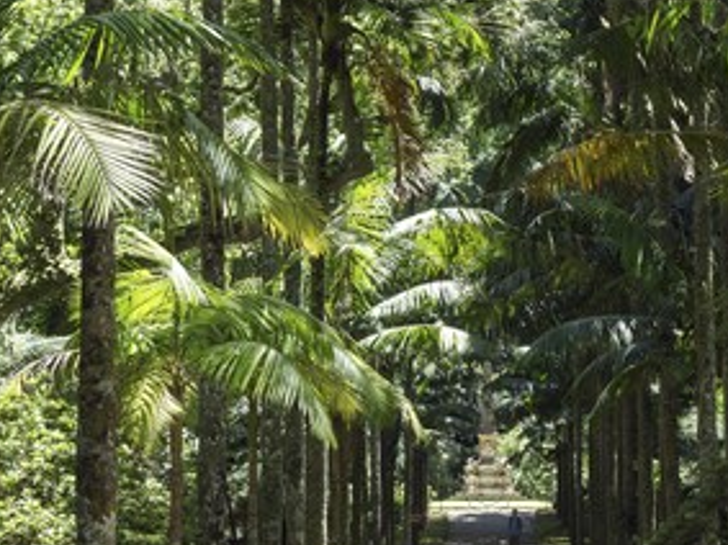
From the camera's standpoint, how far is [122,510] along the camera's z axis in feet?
86.4

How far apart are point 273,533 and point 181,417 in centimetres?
958

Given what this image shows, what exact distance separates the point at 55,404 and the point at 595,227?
17.8 metres

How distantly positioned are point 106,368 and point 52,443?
8158 mm

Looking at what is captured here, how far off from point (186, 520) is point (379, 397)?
574 cm

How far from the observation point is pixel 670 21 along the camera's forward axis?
22929 millimetres

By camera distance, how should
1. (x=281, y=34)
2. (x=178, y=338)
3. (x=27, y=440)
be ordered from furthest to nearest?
(x=281, y=34)
(x=27, y=440)
(x=178, y=338)

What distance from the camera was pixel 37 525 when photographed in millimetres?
22675

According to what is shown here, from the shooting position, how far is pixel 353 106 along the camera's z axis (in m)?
34.2

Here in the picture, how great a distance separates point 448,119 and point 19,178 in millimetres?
26831

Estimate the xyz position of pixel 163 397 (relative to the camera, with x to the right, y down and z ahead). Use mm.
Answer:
(-2003, 1250, 21281)

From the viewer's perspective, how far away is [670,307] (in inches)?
1559

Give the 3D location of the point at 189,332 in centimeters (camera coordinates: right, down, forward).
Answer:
(-168, 59, 2052)

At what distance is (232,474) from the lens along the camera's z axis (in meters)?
48.9

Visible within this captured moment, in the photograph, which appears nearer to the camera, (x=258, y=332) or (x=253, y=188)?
(x=253, y=188)

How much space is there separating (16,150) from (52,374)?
8.28 metres

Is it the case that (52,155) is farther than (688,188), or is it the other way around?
(688,188)

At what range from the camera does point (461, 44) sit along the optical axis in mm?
32378

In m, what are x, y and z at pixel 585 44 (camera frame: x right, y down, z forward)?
(2.66, -2.74, 25.37)

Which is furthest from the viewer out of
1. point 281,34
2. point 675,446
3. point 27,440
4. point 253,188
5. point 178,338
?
point 675,446

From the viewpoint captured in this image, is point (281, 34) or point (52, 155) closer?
point (52, 155)

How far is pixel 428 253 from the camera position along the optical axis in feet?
115

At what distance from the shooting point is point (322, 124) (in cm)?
3320
